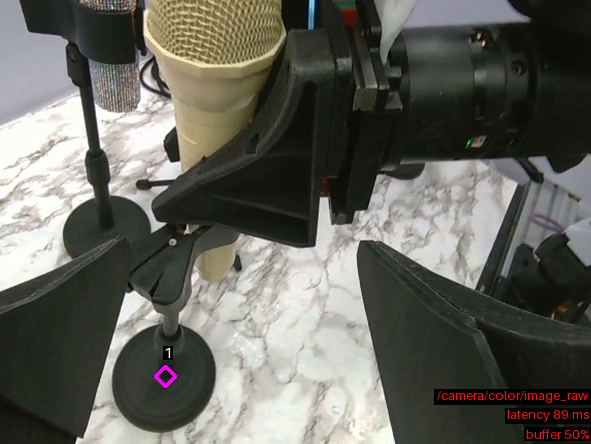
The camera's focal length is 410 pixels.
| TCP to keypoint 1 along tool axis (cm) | 5 |
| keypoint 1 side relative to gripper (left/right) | left |
